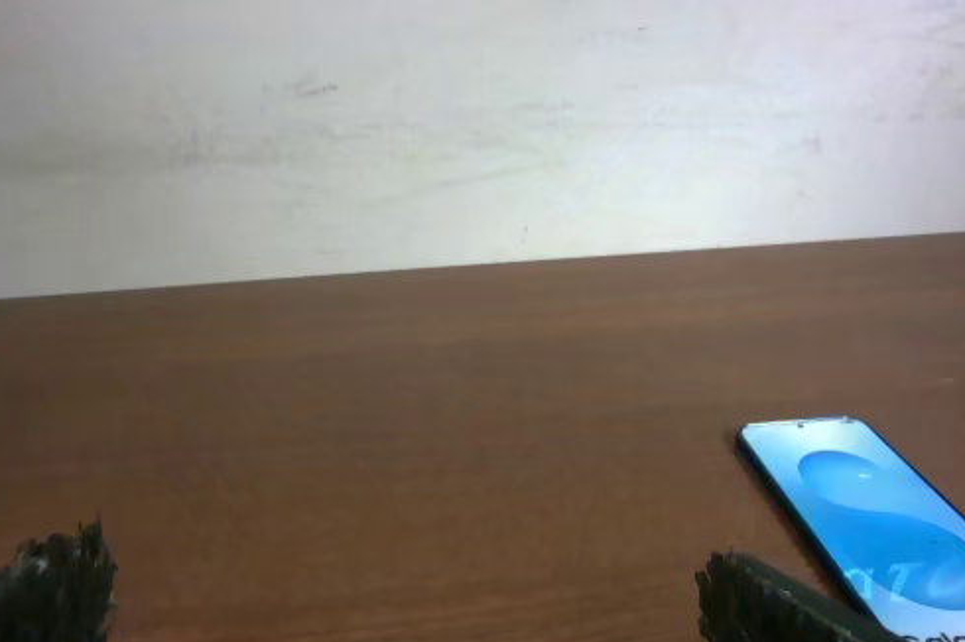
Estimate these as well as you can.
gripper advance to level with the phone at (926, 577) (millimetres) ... 139
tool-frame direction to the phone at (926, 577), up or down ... down
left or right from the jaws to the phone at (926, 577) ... right
